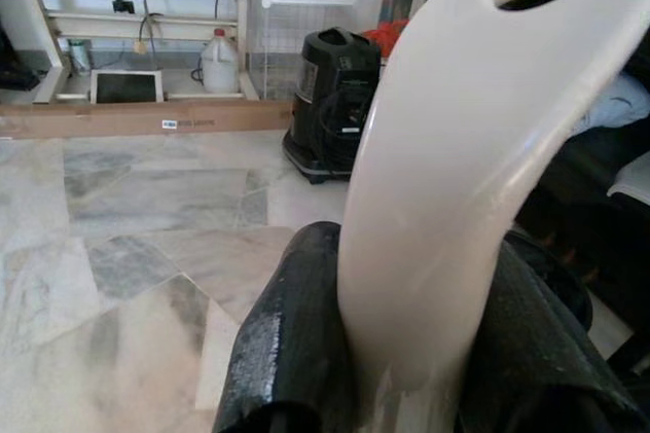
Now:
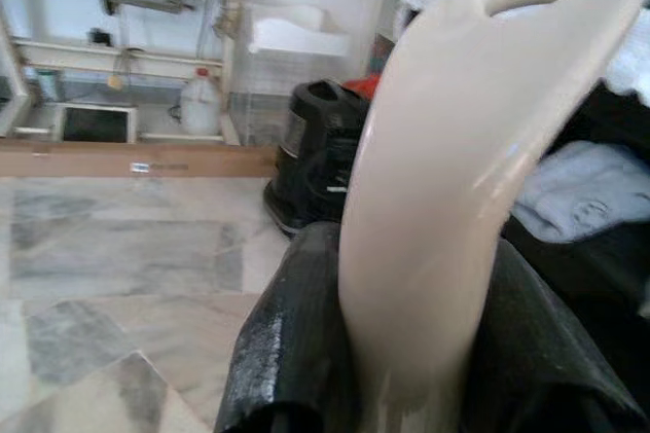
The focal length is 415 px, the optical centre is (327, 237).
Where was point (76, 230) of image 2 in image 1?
[120, 180]
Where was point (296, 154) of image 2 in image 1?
[311, 100]
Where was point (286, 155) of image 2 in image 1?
[301, 102]
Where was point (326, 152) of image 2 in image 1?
[338, 94]
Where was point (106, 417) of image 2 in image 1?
[161, 322]
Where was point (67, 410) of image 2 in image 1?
[130, 317]
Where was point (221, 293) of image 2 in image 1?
[250, 227]
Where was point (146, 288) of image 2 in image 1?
[184, 224]
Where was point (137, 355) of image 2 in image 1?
[182, 276]
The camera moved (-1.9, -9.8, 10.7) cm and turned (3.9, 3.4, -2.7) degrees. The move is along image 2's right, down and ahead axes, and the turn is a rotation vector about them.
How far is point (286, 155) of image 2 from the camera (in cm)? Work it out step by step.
In image 1: (301, 102)
Lens distortion: small
Without the rotation = (301, 102) rotated by (-3.9, -3.4, 2.7) degrees = (283, 130)
Shift in y = 130 - 155 = -25 px
Pixels from centre = 130 - 237 = -107 px
Depth = (focal length * move down - pixels from centre * move ahead) / shift = (415 * (-9.8) - (-107) * 10.7) / (-25) = (-4067 - (-1144.9)) / (-25) = -2922.1 / (-25) = 116.9 cm
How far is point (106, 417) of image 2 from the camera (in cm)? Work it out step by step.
In image 1: (161, 322)
Lens distortion: small
Without the rotation = (161, 322) rotated by (-3.9, -3.4, 2.7) degrees = (124, 346)
Shift in y = 346 - 417 = -71 px
Pixels from centre = 346 - 237 = 109 px
Depth = (focal length * move down - pixels from centre * move ahead) / shift = (415 * (-9.8) - 109 * 10.7) / (-71) = (-4067 - 1166.3) / (-71) = -5233.3 / (-71) = 73.7 cm
